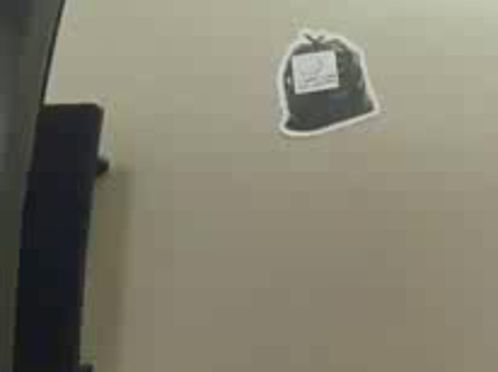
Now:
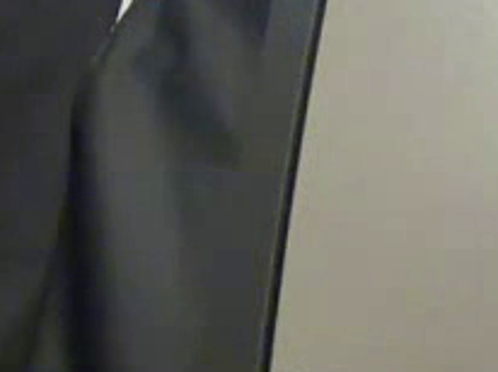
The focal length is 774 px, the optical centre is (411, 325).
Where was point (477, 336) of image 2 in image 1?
[145, 95]
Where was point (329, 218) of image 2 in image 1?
[76, 43]
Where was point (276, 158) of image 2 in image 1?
[51, 13]
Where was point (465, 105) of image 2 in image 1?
out of view
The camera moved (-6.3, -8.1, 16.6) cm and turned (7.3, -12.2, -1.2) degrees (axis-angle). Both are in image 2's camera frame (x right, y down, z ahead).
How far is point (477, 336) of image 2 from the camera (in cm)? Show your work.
Same point in image 1: (145, 95)
Lens distortion: too large to triangulate
Depth by eye ≈ 18.9 cm
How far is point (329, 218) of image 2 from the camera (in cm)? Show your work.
Same point in image 1: (76, 43)
Lens distortion: too large to triangulate
Depth by eye ≈ 20.6 cm
